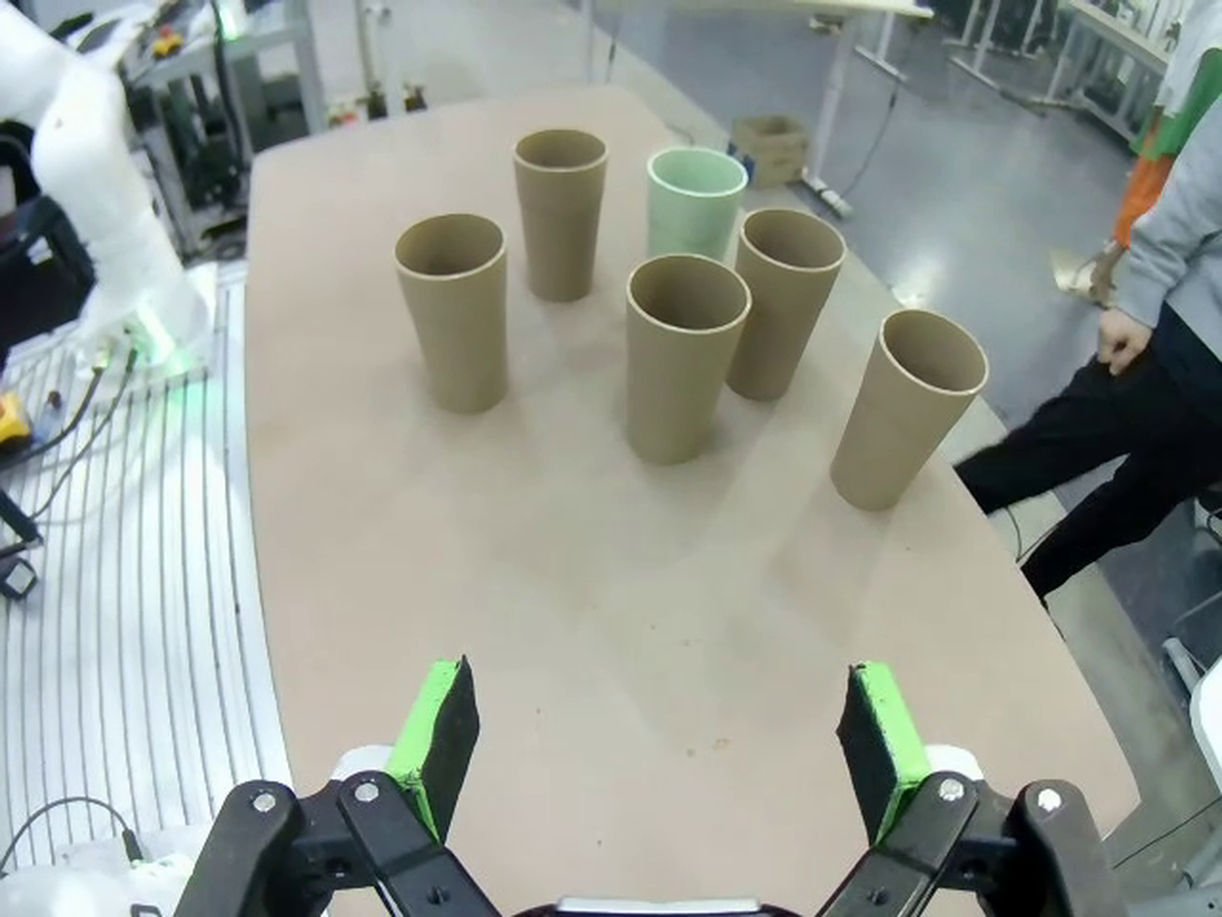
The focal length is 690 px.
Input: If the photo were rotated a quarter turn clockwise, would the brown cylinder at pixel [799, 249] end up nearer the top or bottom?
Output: bottom
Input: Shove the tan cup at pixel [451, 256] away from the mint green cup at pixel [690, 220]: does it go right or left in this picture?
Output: left
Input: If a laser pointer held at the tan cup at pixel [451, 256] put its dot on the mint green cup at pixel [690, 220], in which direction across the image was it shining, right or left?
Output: right
